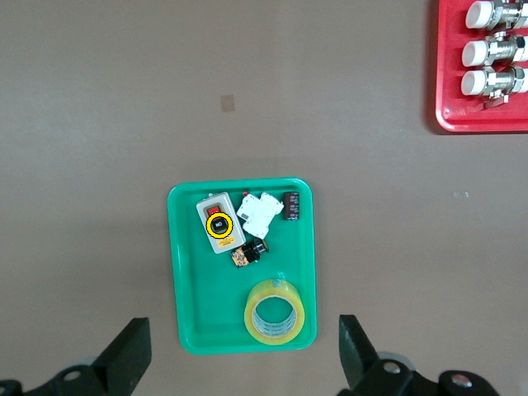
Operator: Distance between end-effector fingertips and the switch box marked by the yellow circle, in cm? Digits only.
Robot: 40.5
